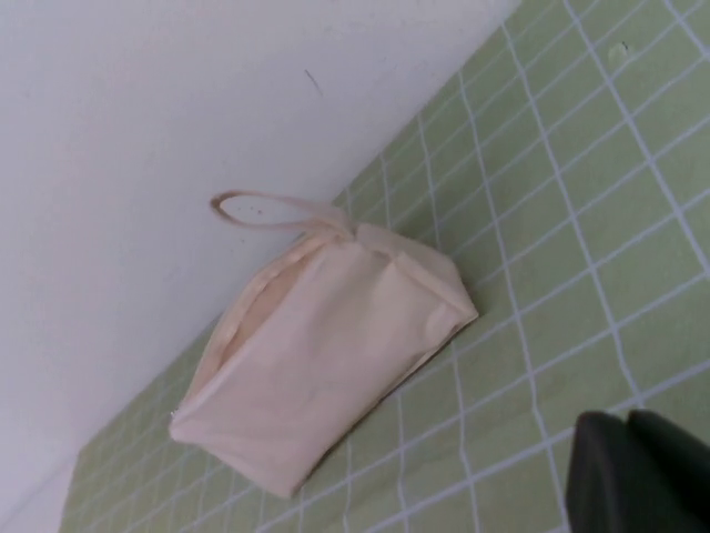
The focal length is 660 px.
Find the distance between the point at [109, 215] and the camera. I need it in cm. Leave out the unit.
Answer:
63.0
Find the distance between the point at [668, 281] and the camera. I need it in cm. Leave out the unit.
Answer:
30.3
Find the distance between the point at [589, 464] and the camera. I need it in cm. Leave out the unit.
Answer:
10.4
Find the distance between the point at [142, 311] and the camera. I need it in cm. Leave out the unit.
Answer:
72.0
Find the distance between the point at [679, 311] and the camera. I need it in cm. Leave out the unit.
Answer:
29.2
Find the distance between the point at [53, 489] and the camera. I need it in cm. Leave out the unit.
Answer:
87.0
